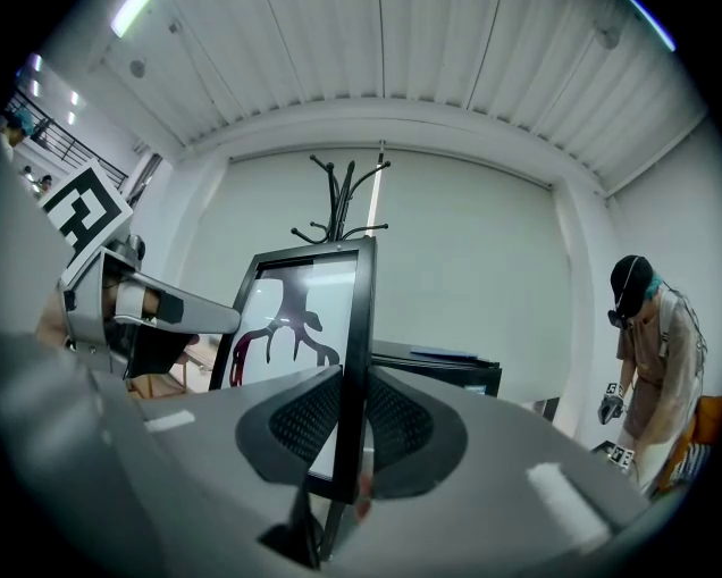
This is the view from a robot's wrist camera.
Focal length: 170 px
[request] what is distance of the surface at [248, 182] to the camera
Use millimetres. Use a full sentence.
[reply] In camera coordinates, the surface at [248, 182] has a depth of 1241 millimetres.
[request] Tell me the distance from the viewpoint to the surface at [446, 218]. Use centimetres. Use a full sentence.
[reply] Relative to the camera, the surface at [446, 218] sits at a depth of 100.8 centimetres.
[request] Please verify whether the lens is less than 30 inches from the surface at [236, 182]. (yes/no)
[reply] no
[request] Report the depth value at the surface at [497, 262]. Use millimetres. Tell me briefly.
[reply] The depth of the surface at [497, 262] is 931 millimetres.
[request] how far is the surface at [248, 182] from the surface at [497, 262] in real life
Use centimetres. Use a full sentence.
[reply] The segment joining the surface at [497, 262] and the surface at [248, 182] has a length of 210.9 centimetres.
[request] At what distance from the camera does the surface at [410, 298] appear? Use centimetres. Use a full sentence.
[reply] Measured from the camera, the surface at [410, 298] is 95.3 centimetres away.
